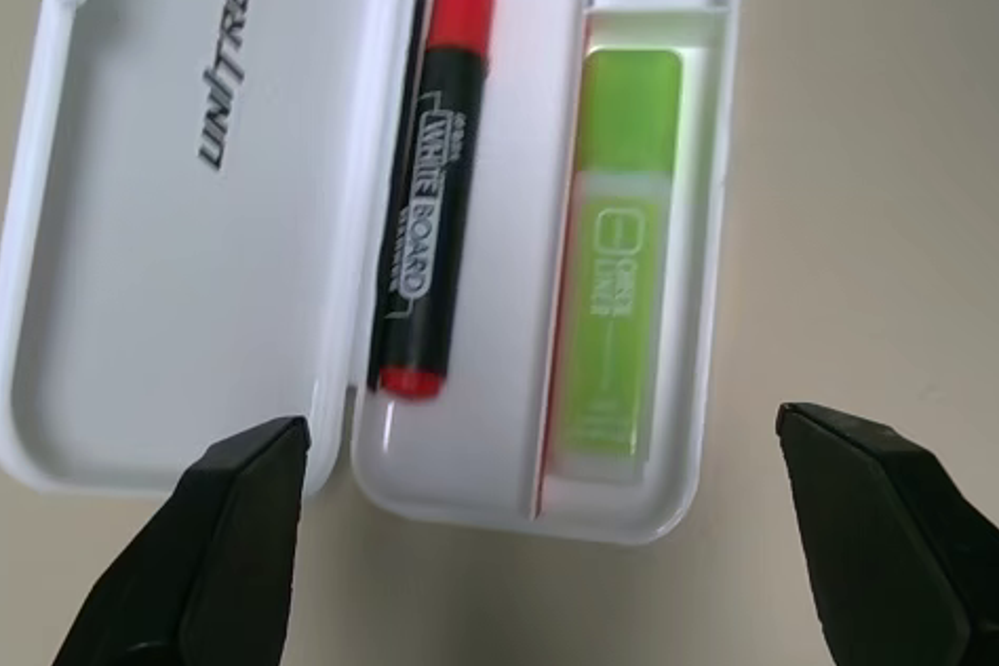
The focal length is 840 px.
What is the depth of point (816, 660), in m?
0.198
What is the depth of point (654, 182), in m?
0.210
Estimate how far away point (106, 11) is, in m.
0.158
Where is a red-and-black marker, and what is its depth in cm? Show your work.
Location: (418, 306)
Endpoints: (406, 168), (471, 176)
Size in pixels = √((471 − 406)² + (176 − 168)²) = 65 px
Real size ≈ 1.7 cm
Distance = focal length × real size / size in pixels = 840 × 1.7 / 65 = 22.0 cm
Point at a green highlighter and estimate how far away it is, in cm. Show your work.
Location: (633, 85)
Endpoints: (596, 481), (635, 49)
Size in pixels = √((635 − 596)² + (481 − 49)²) = 434 px
Real size ≈ 11.4 cm
Distance = focal length × real size / size in pixels = 840 × 11.4 / 434 = 22.1 cm
